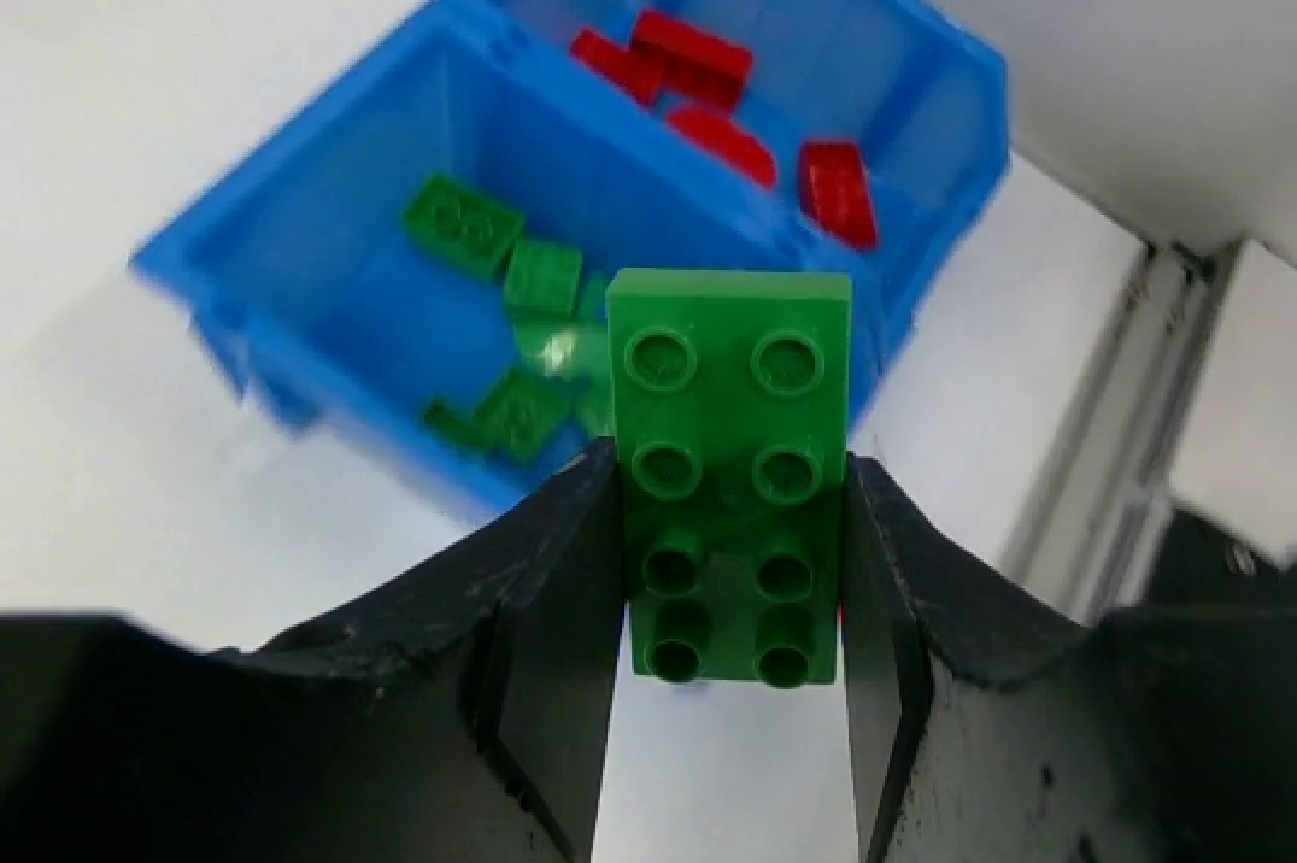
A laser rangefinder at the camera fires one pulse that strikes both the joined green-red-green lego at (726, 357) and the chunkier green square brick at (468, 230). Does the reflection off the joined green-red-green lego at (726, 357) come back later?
No.

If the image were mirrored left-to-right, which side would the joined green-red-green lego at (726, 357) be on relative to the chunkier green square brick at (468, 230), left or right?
Left.

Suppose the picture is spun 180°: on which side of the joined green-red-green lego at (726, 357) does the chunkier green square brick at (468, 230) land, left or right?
Right.

